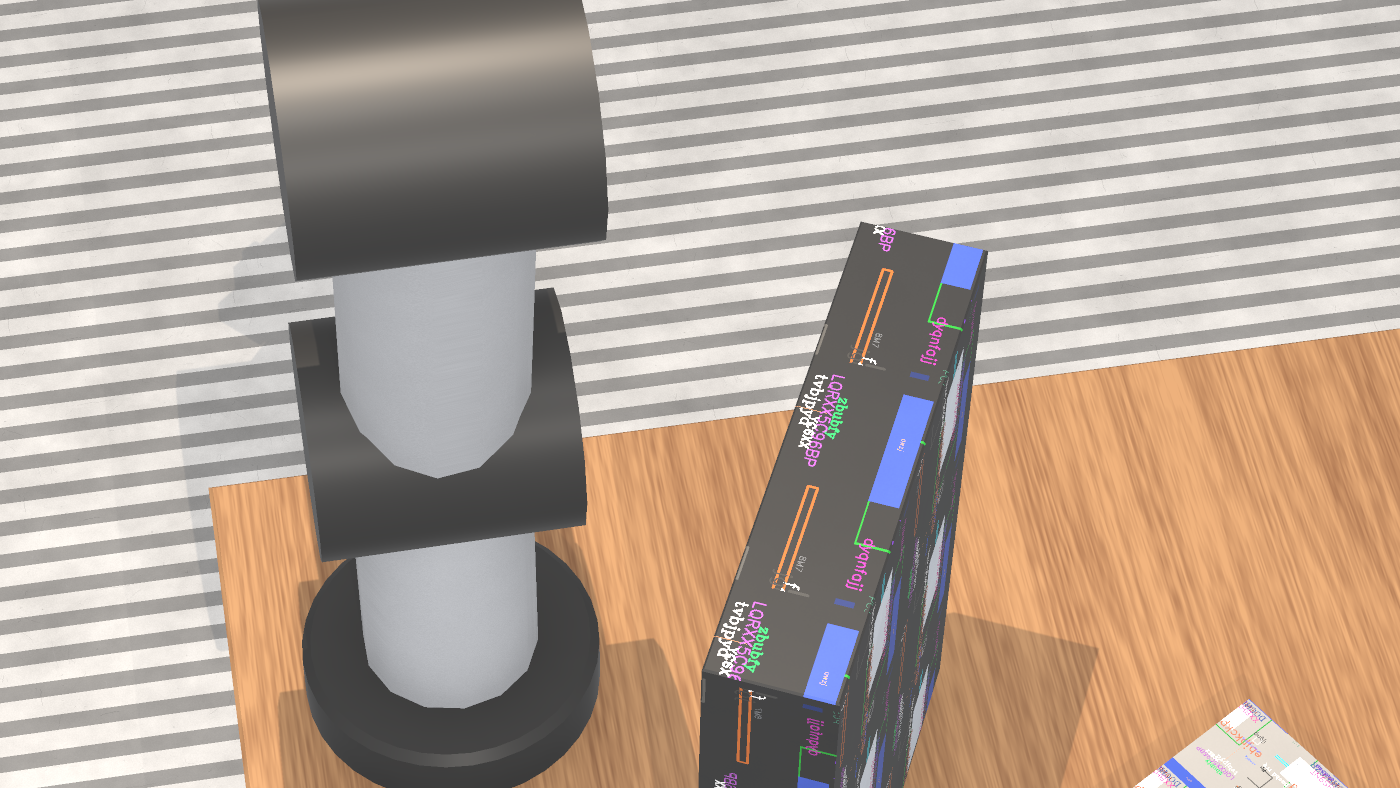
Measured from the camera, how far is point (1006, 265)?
282.7 cm

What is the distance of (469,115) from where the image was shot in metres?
1.291

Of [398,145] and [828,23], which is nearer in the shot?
[398,145]

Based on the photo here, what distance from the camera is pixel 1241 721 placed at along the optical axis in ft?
5.531

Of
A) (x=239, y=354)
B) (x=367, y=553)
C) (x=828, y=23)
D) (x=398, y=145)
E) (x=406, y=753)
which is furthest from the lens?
(x=828, y=23)

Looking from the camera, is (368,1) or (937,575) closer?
(368,1)

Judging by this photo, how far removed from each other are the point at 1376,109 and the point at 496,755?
146.1 centimetres

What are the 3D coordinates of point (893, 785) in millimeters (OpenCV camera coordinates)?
(84, 169, 1638)

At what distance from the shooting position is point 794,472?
142.5cm

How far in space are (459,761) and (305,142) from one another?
17.55 inches

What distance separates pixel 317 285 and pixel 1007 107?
55.3 centimetres

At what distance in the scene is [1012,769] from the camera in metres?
1.695

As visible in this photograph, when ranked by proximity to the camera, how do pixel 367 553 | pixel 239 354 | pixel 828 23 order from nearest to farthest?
pixel 367 553
pixel 239 354
pixel 828 23

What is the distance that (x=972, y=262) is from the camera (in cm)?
148.9

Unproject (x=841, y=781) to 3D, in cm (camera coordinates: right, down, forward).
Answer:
(5.3, 14.6, 142.5)

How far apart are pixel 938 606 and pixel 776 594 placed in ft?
0.880

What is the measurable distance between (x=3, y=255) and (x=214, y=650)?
39.8 centimetres

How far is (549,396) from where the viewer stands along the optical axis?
1526mm

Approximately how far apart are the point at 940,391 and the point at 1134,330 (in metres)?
1.361

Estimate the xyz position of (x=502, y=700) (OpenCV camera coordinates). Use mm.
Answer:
(-87, 135, 1672)

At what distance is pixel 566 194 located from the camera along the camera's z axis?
1308 millimetres

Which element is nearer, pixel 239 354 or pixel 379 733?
pixel 379 733

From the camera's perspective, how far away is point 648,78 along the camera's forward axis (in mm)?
2938
